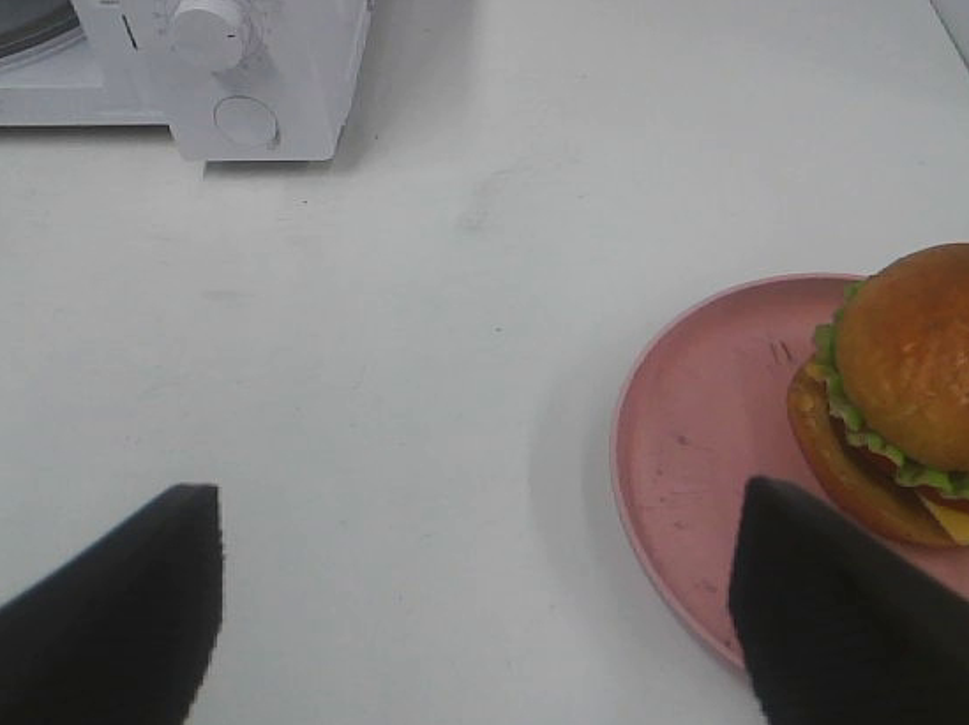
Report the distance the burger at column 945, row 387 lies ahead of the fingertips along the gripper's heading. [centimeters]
18.4 centimeters.

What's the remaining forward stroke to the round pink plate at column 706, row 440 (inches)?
9.8 inches.

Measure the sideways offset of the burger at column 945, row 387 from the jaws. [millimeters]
172 millimeters to the right.

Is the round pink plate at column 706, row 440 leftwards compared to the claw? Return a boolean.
False

